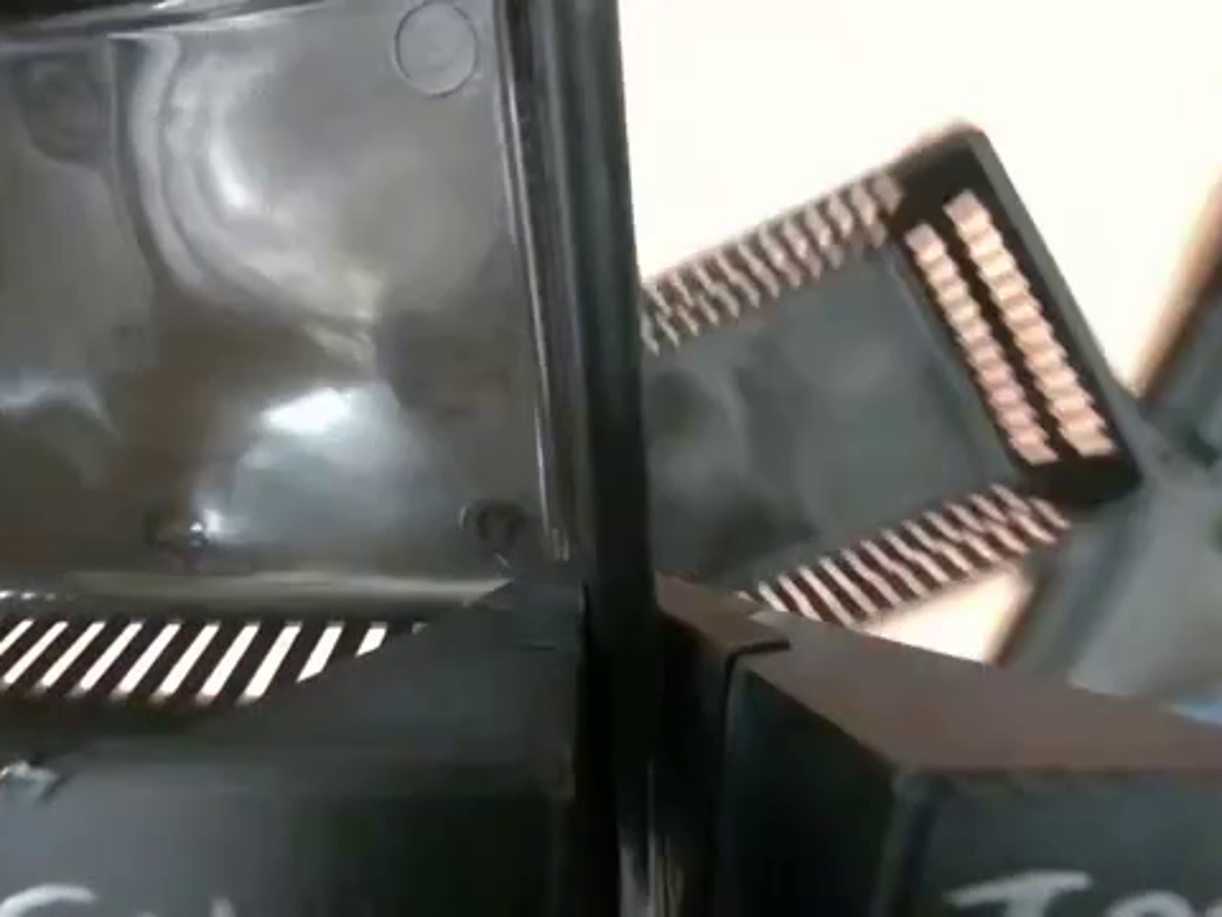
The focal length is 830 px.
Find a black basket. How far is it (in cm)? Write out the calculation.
Position in the image: (887, 436)
Edges: (767, 222), (941, 588)
Span in the image = √((941 - 767)² + (588 - 222)²) = 405 px
Real span ≈ 13.2 cm
Distance = focal length × real span / span in the image = 830 × 13.2 / 405 = 27.1 cm
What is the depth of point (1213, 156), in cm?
25.6
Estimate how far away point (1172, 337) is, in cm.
25.9
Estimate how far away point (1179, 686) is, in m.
0.261
